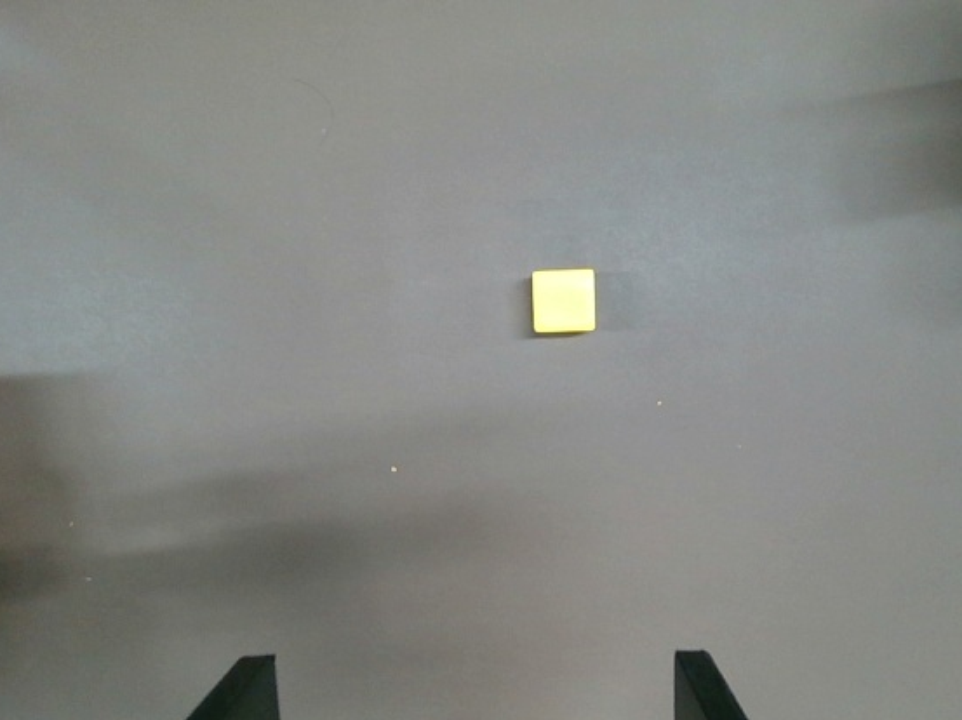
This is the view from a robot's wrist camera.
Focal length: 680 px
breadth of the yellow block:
5.3 centimetres
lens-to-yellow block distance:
54.6 centimetres
